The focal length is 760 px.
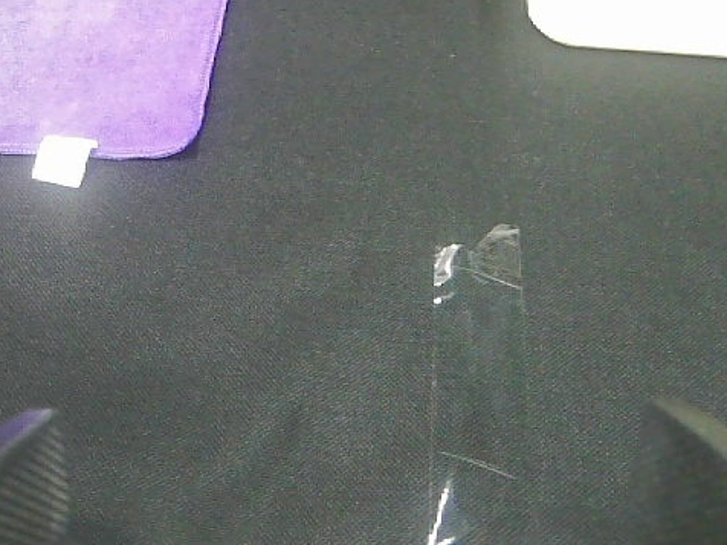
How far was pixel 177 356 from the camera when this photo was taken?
35.3 centimetres

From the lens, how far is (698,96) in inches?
17.76

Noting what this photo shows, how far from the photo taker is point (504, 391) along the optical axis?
0.349 metres

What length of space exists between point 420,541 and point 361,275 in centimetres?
12.8

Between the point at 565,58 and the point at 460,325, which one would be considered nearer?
the point at 460,325

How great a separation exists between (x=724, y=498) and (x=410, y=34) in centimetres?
41.4

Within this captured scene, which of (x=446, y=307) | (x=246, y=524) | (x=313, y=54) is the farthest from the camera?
(x=313, y=54)

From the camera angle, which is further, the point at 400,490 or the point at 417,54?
the point at 417,54

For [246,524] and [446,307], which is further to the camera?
[446,307]

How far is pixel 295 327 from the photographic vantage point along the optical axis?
0.363 m

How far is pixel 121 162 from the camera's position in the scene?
41.3cm

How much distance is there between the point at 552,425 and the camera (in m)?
0.342

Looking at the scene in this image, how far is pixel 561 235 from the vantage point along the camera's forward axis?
396 millimetres

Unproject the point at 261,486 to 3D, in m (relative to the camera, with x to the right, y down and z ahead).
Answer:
(-0.043, 0.090, 0.323)

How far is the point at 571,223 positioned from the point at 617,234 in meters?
0.023

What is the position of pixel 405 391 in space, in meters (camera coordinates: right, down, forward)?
(0.019, 0.054, 0.347)

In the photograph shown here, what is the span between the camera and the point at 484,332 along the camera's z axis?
14.36 inches

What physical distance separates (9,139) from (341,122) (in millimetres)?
183

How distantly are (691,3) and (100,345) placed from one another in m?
0.413

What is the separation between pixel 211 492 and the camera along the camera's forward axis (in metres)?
0.321

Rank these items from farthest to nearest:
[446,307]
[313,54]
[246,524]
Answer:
[313,54] > [446,307] > [246,524]

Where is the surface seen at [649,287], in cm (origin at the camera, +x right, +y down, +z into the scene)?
(14.1, 0.7, 38.1)

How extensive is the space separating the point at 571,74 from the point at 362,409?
247 mm
